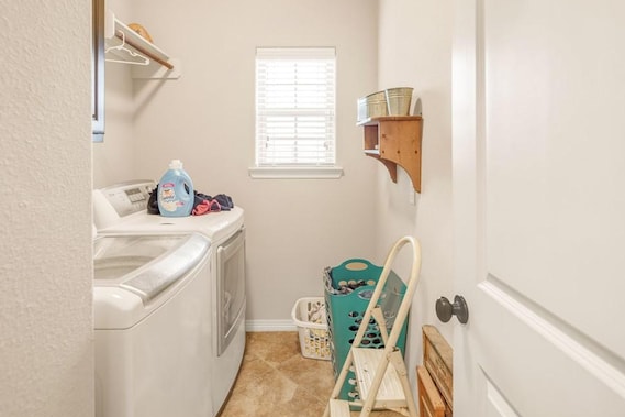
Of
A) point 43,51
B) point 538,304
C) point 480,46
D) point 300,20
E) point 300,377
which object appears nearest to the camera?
point 43,51

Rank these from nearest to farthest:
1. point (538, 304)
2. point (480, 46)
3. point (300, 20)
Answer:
point (538, 304)
point (480, 46)
point (300, 20)

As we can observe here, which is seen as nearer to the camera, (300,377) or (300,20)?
(300,377)

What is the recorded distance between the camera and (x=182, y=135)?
2.56 metres

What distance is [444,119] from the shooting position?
131 cm

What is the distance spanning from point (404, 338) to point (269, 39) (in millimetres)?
2165

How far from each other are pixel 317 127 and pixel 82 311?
2.25 metres

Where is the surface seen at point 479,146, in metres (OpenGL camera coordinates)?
(0.34, 0.13, -0.73)

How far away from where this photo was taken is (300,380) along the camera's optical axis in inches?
80.9

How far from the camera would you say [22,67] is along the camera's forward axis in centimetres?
43

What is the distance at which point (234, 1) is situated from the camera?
2.50 metres

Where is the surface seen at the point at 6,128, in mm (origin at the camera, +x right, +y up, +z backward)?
(-364, 95, -400)

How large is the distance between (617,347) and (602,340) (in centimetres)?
2

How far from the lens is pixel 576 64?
0.46 meters

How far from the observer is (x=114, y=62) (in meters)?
2.21

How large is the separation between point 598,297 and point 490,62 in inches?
17.9

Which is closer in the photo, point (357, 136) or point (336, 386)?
point (336, 386)

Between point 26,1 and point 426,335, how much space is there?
1.43m

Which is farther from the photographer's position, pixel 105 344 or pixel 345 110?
pixel 345 110

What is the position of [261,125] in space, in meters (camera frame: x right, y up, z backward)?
(-0.38, 0.62, -2.62)

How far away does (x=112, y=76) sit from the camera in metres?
2.23

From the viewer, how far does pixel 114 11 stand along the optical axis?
2.22m

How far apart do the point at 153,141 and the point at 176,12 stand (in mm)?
948
